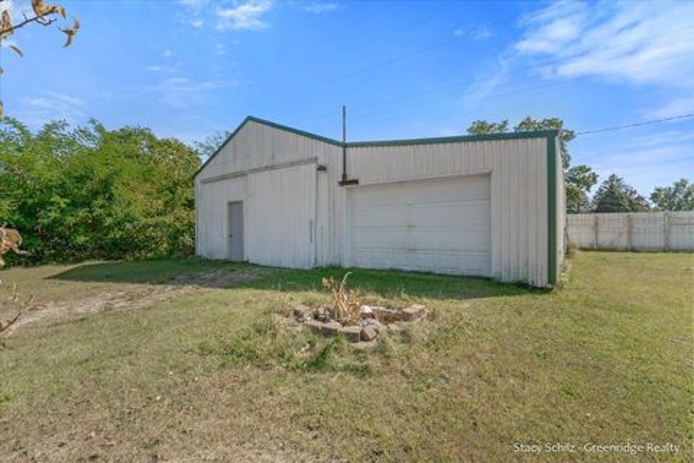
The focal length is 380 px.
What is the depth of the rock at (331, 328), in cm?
398.4
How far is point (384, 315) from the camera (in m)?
4.520
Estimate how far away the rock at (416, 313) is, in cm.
448.6
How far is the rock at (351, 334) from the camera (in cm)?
386.7
